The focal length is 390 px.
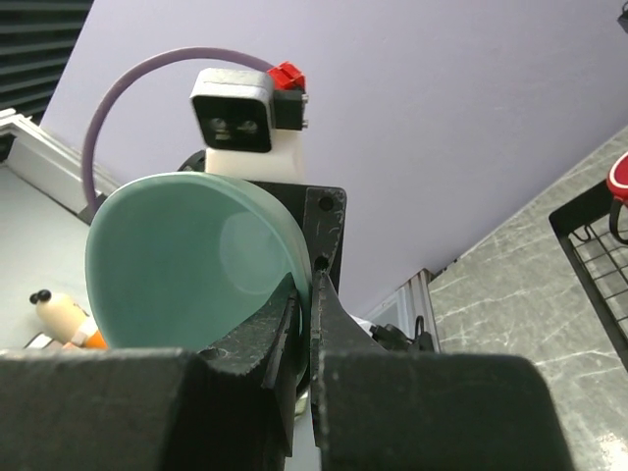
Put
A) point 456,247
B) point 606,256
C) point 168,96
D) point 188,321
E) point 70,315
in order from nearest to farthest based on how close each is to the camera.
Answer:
point 188,321 < point 606,256 < point 168,96 < point 456,247 < point 70,315

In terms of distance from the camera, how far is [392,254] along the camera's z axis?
897 mm

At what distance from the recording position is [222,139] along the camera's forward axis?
0.225 m

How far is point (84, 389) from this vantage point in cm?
3.2

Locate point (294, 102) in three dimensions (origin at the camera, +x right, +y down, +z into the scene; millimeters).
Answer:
(-14, -72, 209)

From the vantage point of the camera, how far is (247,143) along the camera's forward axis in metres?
0.225

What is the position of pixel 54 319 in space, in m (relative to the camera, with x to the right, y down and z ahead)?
(-1.588, 0.507, 2.268)

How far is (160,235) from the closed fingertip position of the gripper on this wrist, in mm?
64

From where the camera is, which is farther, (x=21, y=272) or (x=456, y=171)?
(x=21, y=272)

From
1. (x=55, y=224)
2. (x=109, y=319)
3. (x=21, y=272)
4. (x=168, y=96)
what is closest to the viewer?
(x=109, y=319)

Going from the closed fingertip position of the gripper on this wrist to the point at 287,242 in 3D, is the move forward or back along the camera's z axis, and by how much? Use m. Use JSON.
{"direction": "back", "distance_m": 0.023}

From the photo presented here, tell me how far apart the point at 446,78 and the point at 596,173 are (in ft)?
0.997

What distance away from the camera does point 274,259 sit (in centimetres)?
17.2

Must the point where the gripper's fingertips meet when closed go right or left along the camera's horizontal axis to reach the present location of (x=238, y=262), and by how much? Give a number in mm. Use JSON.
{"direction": "left", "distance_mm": 33}

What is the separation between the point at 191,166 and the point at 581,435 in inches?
19.58

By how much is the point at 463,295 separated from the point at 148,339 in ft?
2.243

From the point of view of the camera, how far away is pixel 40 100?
116.27 inches

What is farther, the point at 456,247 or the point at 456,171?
the point at 456,247

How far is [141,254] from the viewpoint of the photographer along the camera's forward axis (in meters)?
0.156

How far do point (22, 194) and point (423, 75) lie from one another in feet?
11.355

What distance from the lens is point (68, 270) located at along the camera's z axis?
288.7 cm

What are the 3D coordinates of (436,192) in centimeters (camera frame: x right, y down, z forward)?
(24.1, -8.7, 80.8)

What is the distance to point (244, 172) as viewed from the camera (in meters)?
0.237

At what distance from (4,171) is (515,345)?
3773 mm

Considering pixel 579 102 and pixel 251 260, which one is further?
pixel 579 102

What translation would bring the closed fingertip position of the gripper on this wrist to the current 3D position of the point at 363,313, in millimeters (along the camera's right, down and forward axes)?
(114, 187, 849)

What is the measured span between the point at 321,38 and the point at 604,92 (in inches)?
20.15
